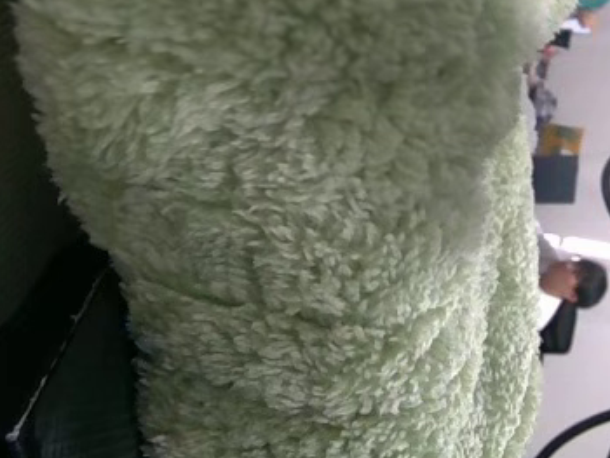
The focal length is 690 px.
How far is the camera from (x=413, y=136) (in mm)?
65

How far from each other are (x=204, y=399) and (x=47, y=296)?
0.020m

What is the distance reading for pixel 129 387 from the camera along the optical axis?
8.2 centimetres

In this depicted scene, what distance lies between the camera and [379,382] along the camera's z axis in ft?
0.256

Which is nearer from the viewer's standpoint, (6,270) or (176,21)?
(176,21)

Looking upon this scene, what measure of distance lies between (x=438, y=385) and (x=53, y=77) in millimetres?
54

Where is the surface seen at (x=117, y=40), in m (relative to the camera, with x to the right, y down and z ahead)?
(-0.016, -0.017, 0.061)

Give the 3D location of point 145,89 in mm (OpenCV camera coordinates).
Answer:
(-14, -12, 62)

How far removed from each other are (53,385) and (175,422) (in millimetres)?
19

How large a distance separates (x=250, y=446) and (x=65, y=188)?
35 mm

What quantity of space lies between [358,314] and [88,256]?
1.21 inches

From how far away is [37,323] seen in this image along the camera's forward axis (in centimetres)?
7.2

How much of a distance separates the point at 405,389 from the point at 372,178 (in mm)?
29

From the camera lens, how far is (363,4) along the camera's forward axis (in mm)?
57

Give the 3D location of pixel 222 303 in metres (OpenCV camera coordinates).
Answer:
(-0.008, 0.008, 0.074)

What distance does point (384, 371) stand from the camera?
77 mm

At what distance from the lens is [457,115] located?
0.215 ft

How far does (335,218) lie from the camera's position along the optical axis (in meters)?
0.066

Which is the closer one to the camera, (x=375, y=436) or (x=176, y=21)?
(x=176, y=21)

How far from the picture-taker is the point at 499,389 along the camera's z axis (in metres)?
0.102
